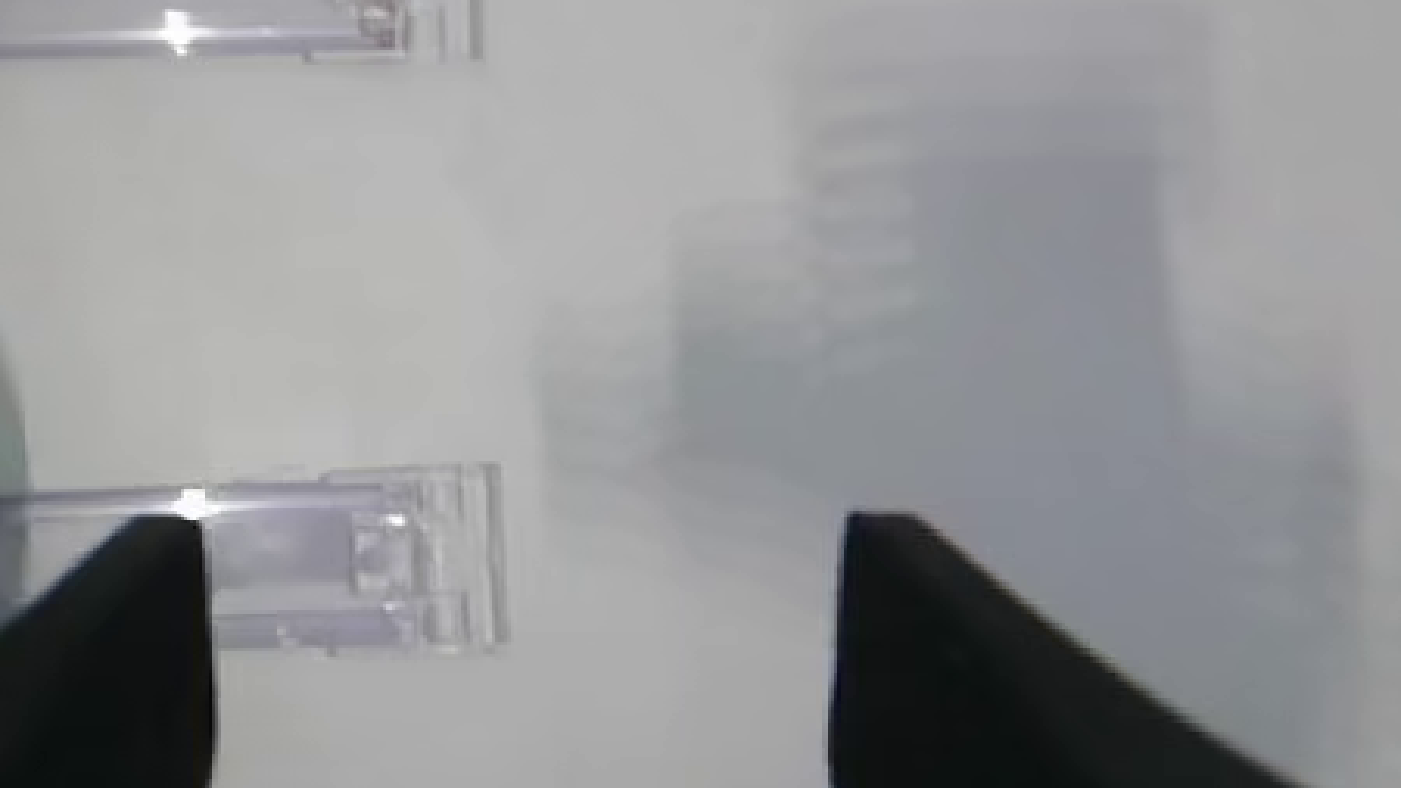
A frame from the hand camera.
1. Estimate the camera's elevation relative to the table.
~325 millimetres.
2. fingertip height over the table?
~204 millimetres.
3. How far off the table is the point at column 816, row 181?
~0 millimetres.
